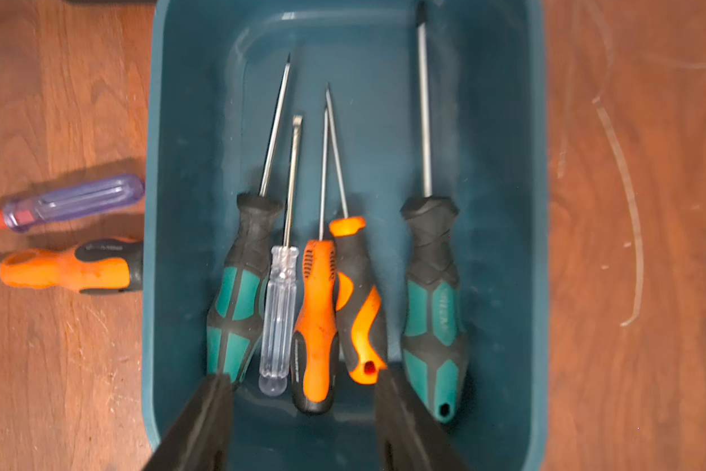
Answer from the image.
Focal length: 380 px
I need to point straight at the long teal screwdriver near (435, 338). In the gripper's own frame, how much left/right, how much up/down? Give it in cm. 6 cm to the right / 6 cm down
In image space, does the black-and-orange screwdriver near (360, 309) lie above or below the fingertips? Above
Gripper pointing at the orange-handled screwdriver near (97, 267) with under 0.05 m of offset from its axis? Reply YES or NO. NO
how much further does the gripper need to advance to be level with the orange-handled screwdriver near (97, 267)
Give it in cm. Roughly 10 cm
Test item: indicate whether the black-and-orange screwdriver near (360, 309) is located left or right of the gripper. Right
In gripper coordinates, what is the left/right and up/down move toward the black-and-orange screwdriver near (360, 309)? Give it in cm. 2 cm to the right / 5 cm down
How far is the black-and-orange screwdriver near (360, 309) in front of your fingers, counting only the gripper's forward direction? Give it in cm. Roughly 9 cm
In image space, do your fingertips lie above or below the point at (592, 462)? Above
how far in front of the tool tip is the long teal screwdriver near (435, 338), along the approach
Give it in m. Roughly 0.07 m
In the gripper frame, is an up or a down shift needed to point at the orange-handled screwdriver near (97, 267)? Down
